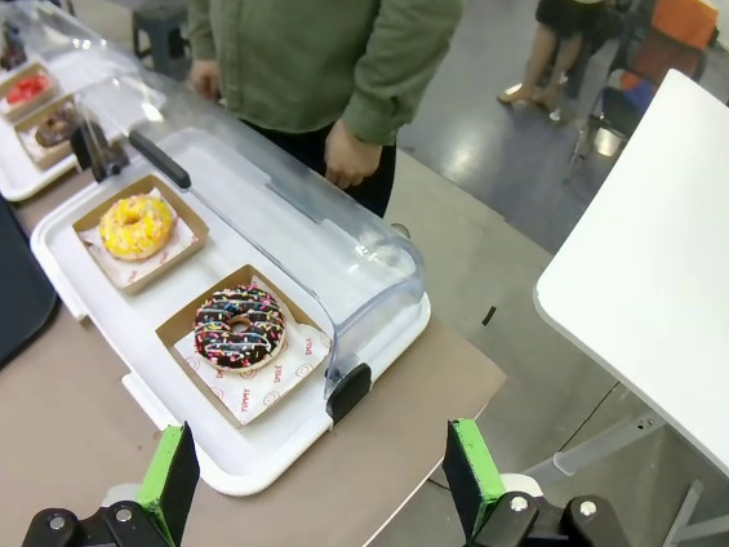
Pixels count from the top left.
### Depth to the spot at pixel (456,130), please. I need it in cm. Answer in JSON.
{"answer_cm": 219}

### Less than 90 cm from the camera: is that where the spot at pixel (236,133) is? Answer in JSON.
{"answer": true}

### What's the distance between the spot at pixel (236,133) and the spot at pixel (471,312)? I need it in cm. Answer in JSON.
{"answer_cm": 128}

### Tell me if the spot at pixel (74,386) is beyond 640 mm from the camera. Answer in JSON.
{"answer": false}

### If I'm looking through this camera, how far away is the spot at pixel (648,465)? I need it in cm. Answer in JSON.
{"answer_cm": 131}

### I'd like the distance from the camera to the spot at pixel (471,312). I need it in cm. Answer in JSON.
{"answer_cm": 159}

